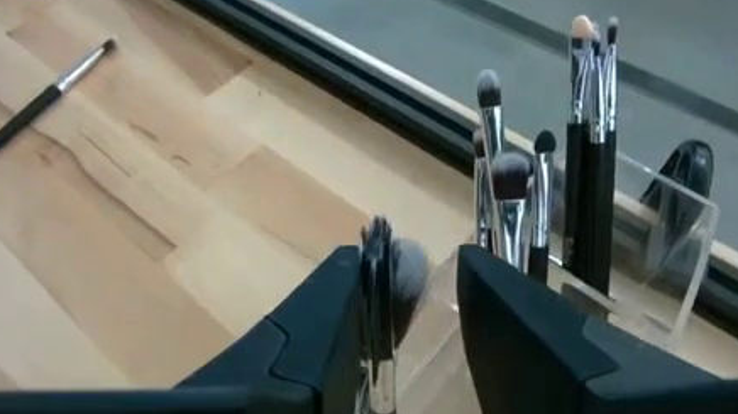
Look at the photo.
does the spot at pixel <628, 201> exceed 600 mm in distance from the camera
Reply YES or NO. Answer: NO
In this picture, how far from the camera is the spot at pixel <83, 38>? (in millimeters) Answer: Maybe 369 mm.
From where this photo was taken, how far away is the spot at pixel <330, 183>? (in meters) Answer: 0.295 m, roughly.
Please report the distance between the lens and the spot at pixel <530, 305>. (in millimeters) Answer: The spot at pixel <530, 305> sits about 79 mm away.
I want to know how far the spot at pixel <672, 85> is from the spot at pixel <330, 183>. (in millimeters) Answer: Close to 1482 mm.
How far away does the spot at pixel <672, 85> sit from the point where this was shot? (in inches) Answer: Its depth is about 57.9 in.
